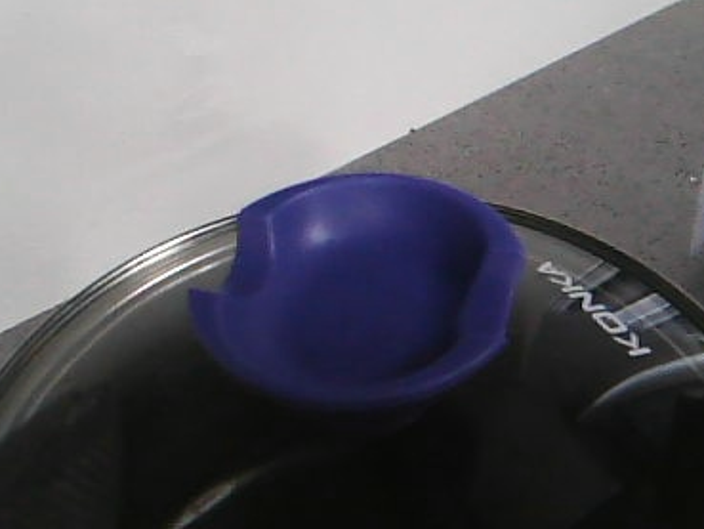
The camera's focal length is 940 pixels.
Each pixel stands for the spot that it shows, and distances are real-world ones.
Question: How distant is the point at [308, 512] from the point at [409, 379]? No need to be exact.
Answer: 8 centimeters

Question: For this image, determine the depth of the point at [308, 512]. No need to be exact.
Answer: 22 centimeters

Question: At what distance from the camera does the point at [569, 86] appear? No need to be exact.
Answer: 60 centimeters

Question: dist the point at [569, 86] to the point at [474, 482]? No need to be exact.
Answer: 46 centimeters

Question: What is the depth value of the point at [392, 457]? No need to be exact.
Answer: 20 centimeters

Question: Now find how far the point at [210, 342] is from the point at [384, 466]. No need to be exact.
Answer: 6 centimeters

